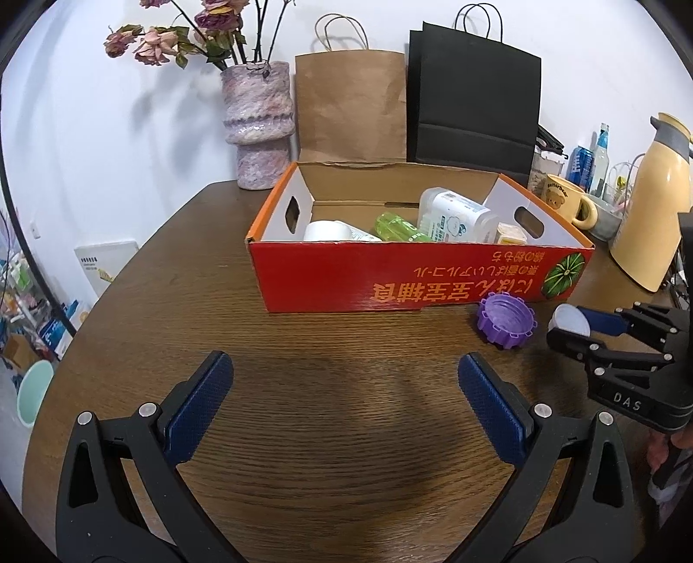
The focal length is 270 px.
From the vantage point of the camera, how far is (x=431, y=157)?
0.421m

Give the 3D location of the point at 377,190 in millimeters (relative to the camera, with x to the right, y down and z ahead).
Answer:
(49, -124, 380)

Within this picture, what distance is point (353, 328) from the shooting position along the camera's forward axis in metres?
0.206

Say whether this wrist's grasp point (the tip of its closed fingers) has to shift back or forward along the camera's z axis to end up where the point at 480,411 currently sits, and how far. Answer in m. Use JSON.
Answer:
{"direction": "back", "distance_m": 0.049}

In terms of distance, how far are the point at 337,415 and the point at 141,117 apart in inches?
29.04

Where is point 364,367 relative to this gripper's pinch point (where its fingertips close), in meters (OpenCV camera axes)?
(0.014, 0.030, 0.047)

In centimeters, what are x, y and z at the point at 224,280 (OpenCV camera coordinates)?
(-12.3, 0.6, 25.4)

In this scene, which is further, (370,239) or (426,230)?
(426,230)

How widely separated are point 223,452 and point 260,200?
0.386m

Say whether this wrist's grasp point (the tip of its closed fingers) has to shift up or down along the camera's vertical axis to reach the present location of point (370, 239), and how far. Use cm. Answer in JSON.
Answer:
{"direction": "up", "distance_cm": 6.9}

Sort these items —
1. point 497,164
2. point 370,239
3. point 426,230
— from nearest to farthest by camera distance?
point 370,239 → point 426,230 → point 497,164

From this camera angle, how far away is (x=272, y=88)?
34.9 centimetres

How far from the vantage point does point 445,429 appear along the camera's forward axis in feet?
0.449

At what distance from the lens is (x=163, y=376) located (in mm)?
160

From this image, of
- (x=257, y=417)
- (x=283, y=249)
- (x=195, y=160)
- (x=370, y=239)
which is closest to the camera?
(x=257, y=417)

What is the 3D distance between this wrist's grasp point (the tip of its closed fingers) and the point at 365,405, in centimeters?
5.5

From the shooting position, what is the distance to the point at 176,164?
1.691 feet

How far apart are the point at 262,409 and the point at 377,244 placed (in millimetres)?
131

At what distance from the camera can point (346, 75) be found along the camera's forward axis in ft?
1.249

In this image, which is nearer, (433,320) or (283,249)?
(283,249)

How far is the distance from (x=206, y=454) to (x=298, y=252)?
147 millimetres

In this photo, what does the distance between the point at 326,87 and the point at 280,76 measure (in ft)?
0.300

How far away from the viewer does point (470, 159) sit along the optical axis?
0.416 metres

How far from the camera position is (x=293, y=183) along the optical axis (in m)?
0.313

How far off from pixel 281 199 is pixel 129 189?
62.6cm

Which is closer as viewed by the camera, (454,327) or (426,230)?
(454,327)

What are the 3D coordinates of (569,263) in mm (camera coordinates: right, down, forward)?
(218, -10, 190)
